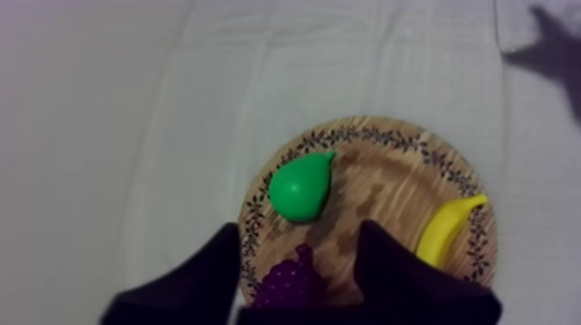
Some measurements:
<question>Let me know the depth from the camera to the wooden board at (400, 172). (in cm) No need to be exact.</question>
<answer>38 centimeters</answer>
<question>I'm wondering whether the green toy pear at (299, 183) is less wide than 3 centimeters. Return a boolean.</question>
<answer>False</answer>
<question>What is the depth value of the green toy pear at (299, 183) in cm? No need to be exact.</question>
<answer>37 centimeters</answer>
